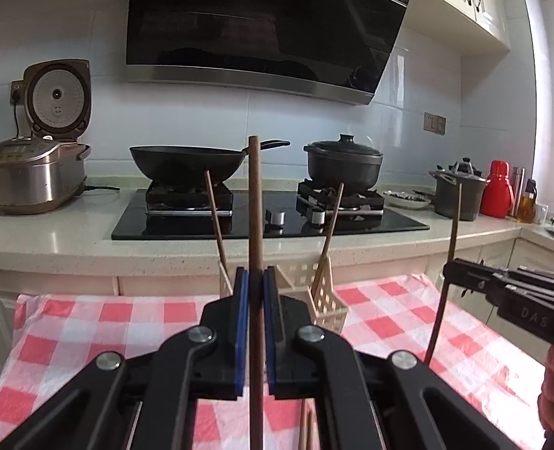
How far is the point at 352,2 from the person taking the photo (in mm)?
742

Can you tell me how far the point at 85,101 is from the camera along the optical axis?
729 millimetres

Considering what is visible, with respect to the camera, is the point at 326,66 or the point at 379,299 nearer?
the point at 379,299

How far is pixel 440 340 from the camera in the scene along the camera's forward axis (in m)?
0.438

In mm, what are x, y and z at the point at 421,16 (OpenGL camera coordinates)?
(654, 885, -947)

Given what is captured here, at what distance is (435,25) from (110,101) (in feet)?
4.641

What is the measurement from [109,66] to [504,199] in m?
1.603

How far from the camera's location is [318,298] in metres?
0.396

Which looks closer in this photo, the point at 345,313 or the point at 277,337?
the point at 277,337

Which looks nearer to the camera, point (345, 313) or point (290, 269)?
point (345, 313)

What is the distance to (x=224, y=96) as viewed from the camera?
973mm

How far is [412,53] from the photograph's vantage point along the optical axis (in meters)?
1.169

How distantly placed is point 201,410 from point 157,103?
3.071 feet

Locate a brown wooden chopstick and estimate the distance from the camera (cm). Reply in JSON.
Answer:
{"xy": [254, 224], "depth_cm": 14.6}

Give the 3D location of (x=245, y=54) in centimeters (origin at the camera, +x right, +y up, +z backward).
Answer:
(-9.3, 53.2, -82.0)

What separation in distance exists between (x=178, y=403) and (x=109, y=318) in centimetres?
46.2

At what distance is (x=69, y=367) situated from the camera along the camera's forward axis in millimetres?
294

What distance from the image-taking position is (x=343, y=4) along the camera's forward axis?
0.745m
